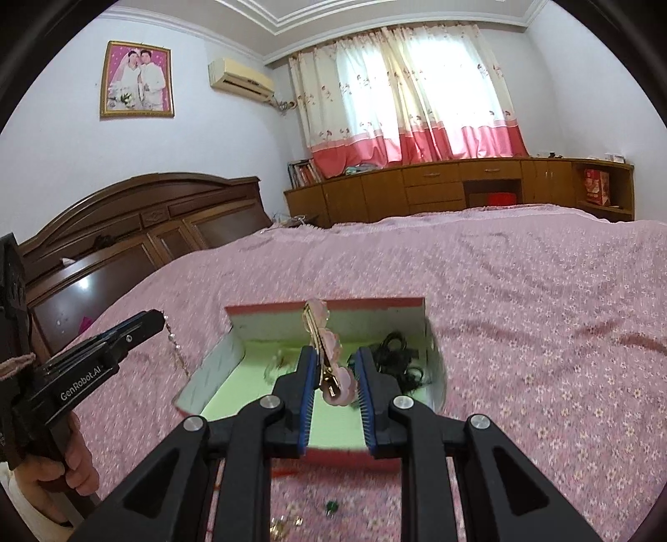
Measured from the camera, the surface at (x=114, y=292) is 759 mm away.
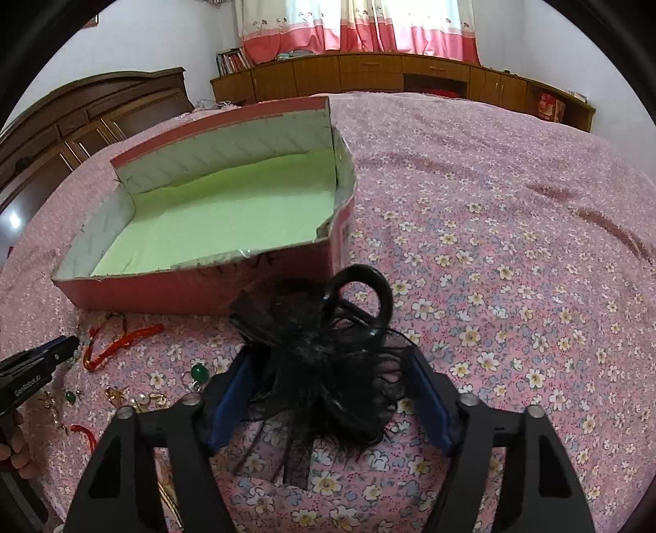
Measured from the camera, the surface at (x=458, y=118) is 320 mm away.
